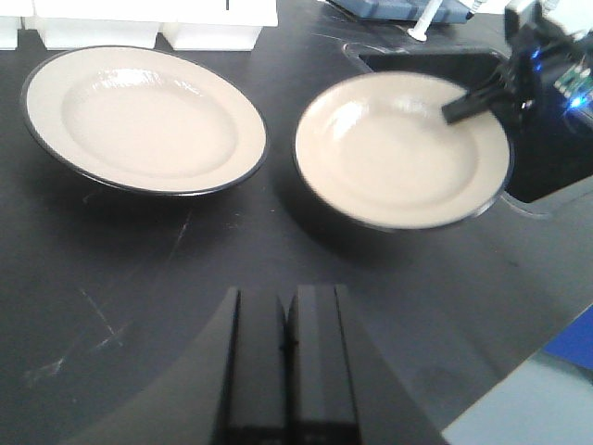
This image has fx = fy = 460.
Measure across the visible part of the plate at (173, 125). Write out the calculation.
True size ≈ 21.3 cm
Edges: (22, 99), (265, 142)
Apparent size = √((265 − 22)² + (142 − 99)²) = 247 px
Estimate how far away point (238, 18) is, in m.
0.623
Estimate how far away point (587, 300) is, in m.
0.531
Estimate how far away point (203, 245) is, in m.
0.411
